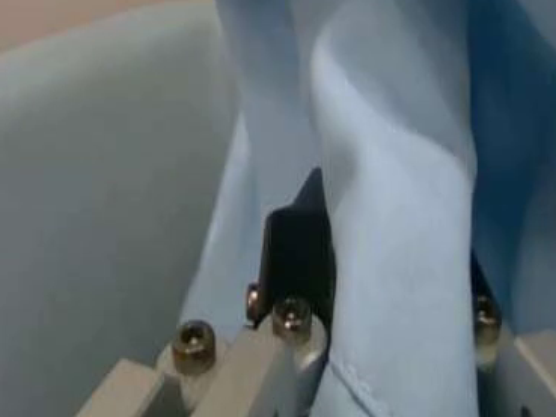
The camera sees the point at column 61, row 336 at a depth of 65.7 centimeters.
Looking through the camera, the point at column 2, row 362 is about 59.6 centimeters away.
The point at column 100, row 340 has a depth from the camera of 69.3 centimeters.
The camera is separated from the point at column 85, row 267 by 67.0 centimeters.
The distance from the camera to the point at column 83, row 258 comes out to 66.6 centimeters.
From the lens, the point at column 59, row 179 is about 62.9 centimeters away.
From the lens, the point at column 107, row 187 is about 66.4 centimeters away.
